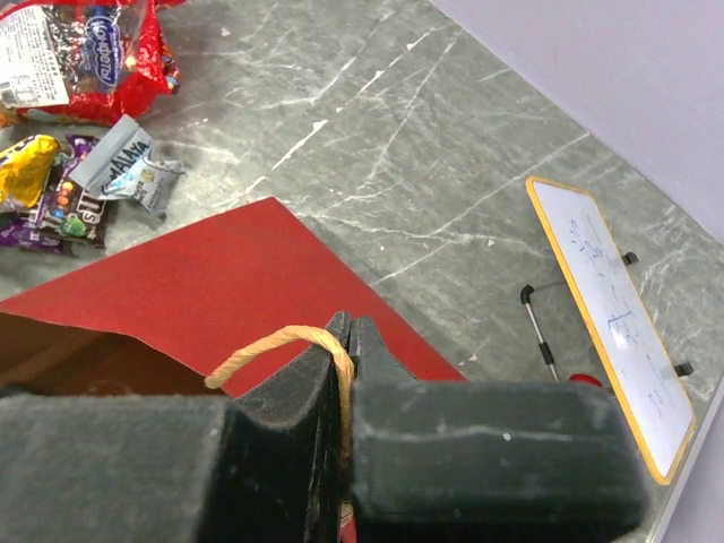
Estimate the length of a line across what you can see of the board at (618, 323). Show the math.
Actual span ≈ 29.8 cm
Edges: (557, 183), (679, 459)
Span in pixels = sqrt((679 - 557)^2 + (459 - 183)^2) = 302 px
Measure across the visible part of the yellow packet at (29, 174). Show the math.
Actual span ≈ 6.7 cm
Edges: (29, 137), (29, 207)
Span in pixels = 207 - 137 = 70 px
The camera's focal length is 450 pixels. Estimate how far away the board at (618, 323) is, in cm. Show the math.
Distance from the camera = focal length * actual span / span in pixels = 450 * 29.8 / 302 = 44.4 cm
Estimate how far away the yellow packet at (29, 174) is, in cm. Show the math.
Distance from the camera = focal length * actual span / span in pixels = 450 * 6.7 / 70 = 43.1 cm
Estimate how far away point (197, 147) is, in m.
0.52
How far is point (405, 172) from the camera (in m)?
0.56
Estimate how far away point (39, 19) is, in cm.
44.8
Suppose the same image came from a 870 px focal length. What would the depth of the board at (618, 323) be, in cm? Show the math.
Distance from the camera = focal length * actual span / span in pixels = 870 * 29.8 / 302 = 85.8 cm
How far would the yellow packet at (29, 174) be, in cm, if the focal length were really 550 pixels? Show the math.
Distance from the camera = focal length * actual span / span in pixels = 550 * 6.7 / 70 = 52.6 cm
